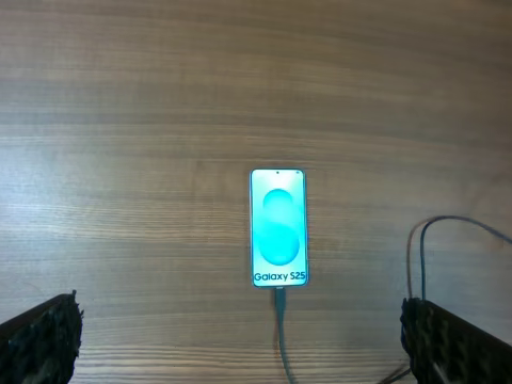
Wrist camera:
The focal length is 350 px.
the phone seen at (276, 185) distance (gripper tips) (centimeters): 34.6
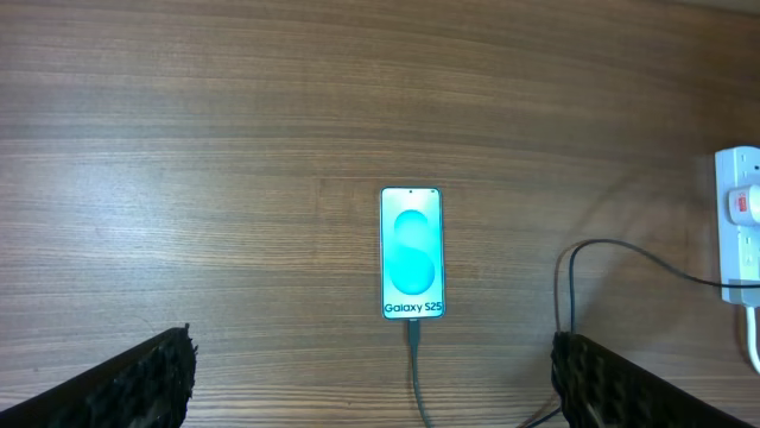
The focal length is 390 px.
the phone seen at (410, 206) distance (gripper tips) (centimeters): 34.6
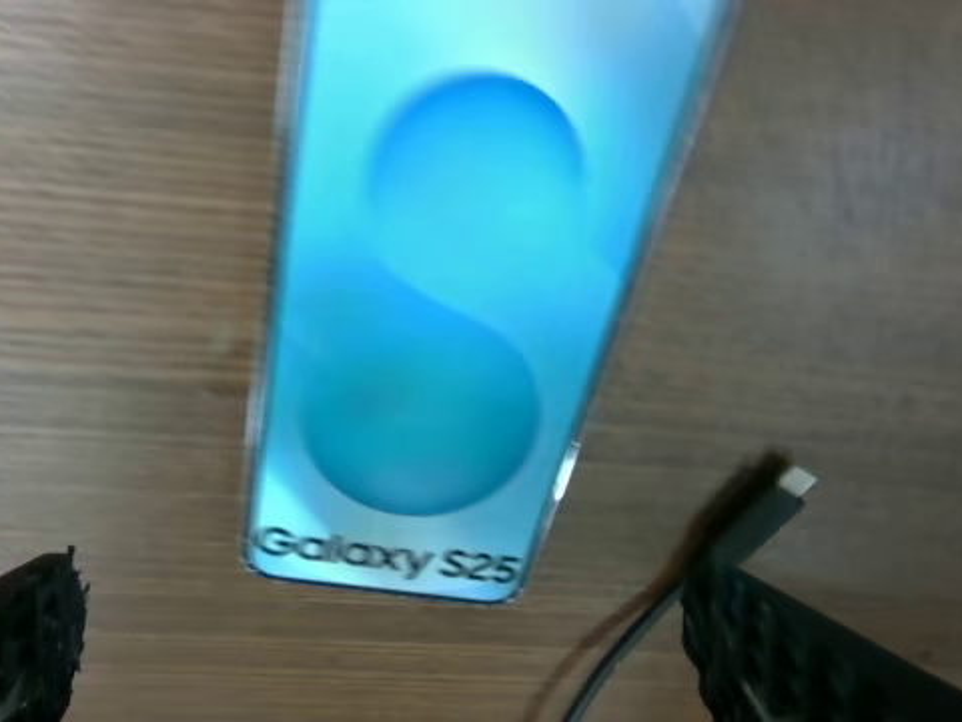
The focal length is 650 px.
the phone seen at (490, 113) distance (gripper tips) (centimeters): 8.0
